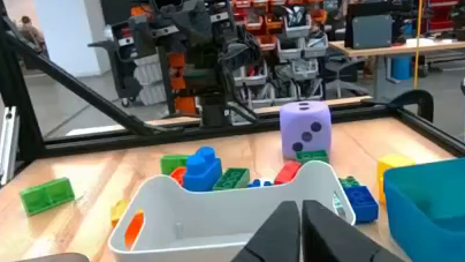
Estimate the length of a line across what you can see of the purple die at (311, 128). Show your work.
Actual span ~ 7.7 cm
Edges: (281, 131), (330, 127)
Span in the image = sqrt((330 - 281)**2 + (131 - 127)**2) = 49 px
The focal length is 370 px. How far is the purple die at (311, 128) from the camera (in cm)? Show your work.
Depth = focal length * actual span / span in the image = 370 * 7.7 / 49 = 58.1 cm
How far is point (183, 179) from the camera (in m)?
0.496
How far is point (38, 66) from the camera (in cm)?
66.7
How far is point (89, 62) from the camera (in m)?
4.599
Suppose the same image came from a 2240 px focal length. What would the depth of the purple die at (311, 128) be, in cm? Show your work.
Depth = focal length * actual span / span in the image = 2240 * 7.7 / 49 = 352.0 cm
